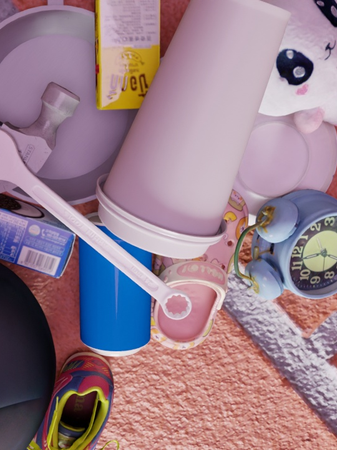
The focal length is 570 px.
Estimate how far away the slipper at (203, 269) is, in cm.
62.4
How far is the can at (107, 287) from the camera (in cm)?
62.5
